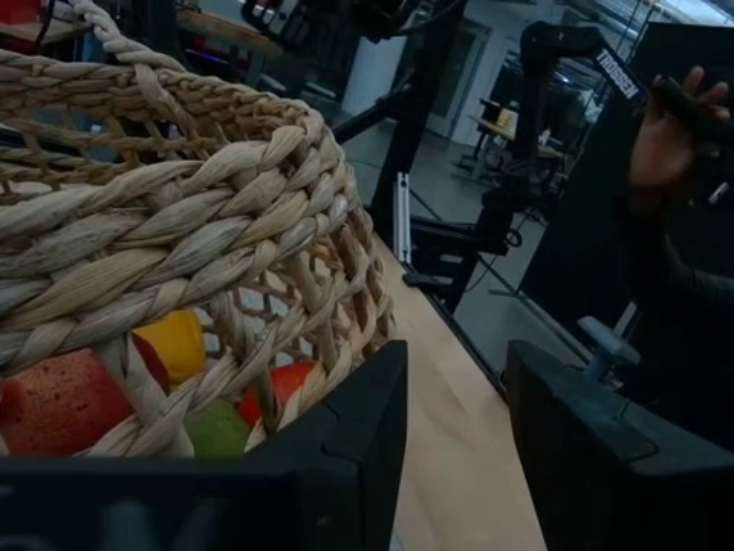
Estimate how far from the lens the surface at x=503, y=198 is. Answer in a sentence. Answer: Measured from the camera, the surface at x=503, y=198 is 32.0 in away.
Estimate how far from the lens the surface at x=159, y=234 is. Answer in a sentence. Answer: Measured from the camera, the surface at x=159, y=234 is 3.9 in away.
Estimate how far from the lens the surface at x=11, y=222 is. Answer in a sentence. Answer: Measured from the camera, the surface at x=11, y=222 is 3.3 in away.
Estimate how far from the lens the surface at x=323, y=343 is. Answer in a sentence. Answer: Measured from the camera, the surface at x=323, y=343 is 5.2 in away.
